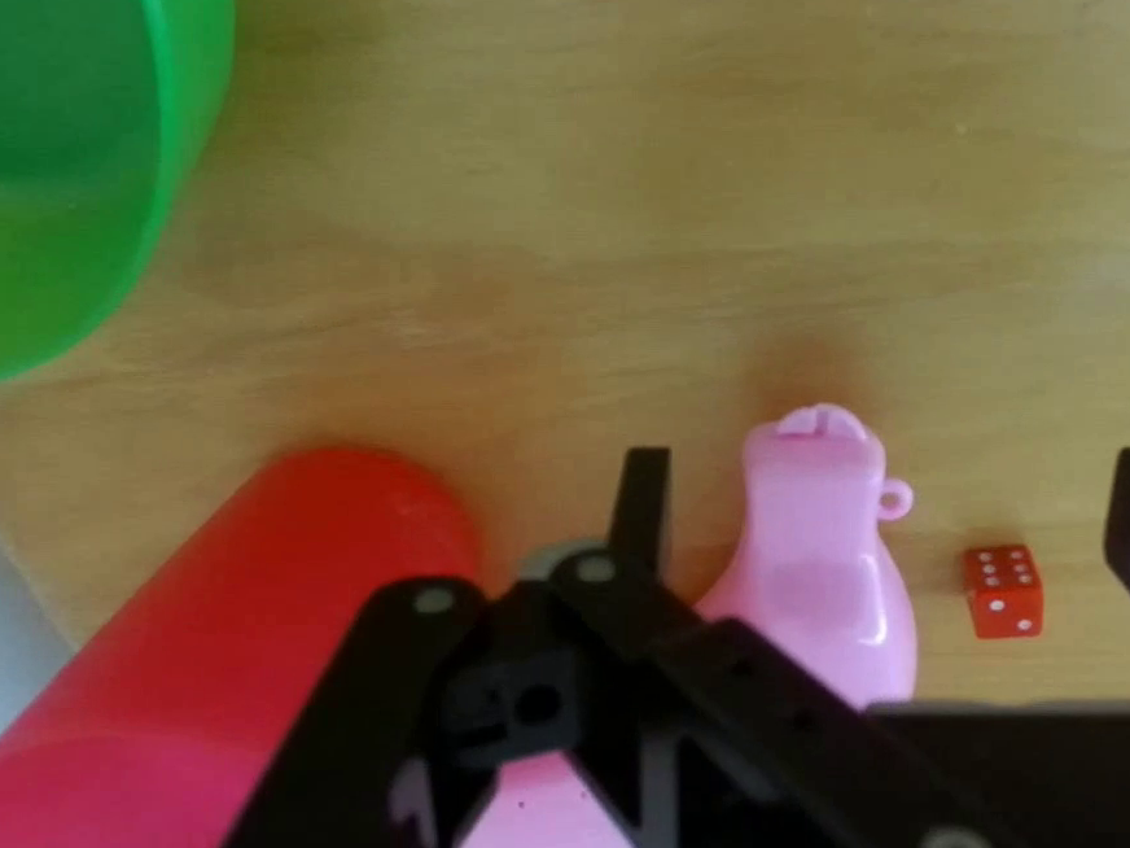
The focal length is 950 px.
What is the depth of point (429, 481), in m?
0.212
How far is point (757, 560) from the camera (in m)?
0.188
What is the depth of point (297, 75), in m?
0.167
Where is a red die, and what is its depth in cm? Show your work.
Position in the image: (1003, 578)
Edge pixels: (1001, 545), (1007, 637)
Apparent span = sqrt((1007 - 1001)**2 + (637 - 545)**2) = 92 px
Physical span ~ 2.1 cm
Distance from the camera = focal length * physical span / apparent span = 950 * 2.1 / 92 = 21.7 cm
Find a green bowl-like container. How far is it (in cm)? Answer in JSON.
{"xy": [53, 21], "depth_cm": 16.3}
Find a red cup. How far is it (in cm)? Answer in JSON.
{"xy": [122, 766], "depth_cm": 13.6}
